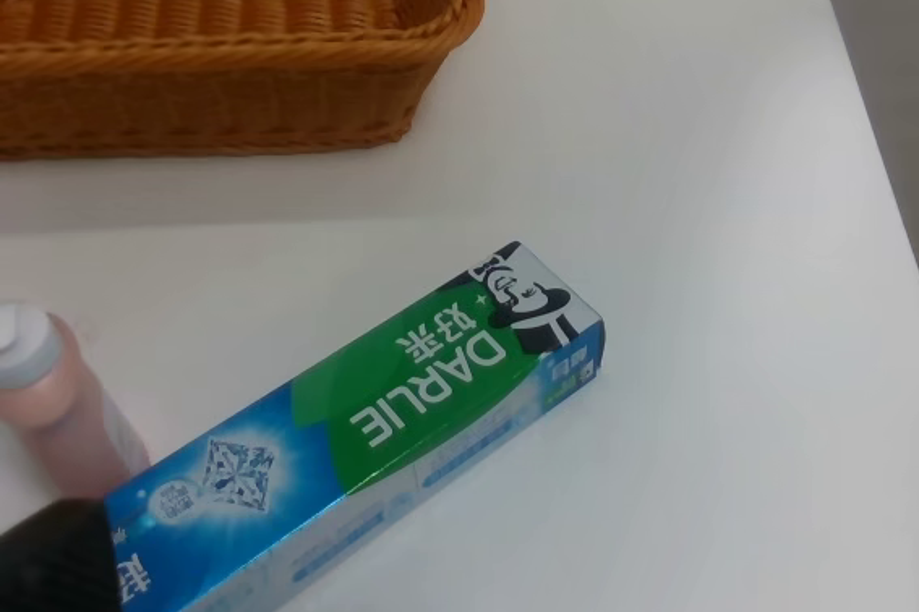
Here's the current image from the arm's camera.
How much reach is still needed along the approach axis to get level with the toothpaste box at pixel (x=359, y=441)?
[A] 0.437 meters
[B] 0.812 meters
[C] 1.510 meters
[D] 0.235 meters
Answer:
D
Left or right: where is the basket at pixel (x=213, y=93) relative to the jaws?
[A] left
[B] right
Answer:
A
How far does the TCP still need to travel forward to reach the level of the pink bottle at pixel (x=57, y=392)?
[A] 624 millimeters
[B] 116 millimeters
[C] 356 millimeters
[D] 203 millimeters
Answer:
D
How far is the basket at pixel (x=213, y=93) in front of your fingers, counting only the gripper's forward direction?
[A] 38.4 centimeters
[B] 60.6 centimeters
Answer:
A
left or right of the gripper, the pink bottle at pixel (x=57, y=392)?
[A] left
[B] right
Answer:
A
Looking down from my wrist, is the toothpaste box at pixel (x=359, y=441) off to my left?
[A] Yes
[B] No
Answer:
A
